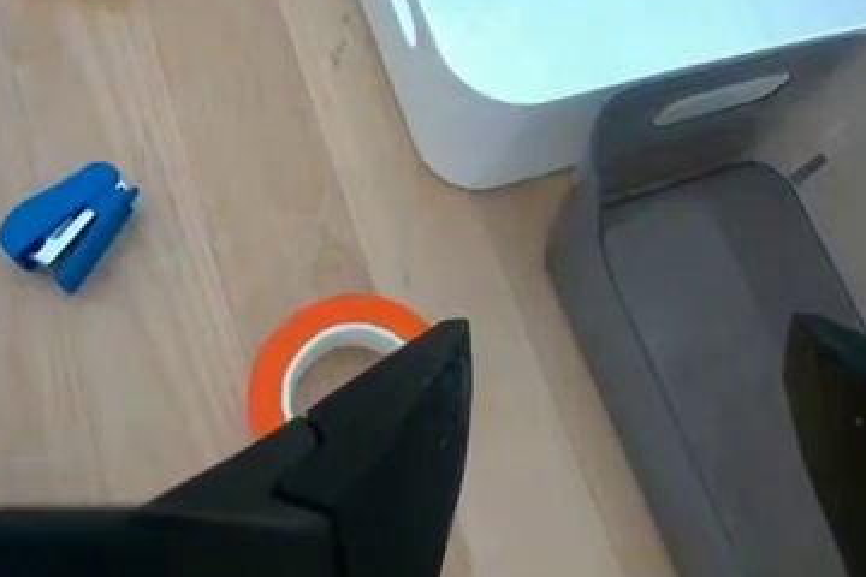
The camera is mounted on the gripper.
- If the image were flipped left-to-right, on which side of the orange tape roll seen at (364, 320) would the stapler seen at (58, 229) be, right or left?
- right
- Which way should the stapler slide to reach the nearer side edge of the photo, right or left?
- left
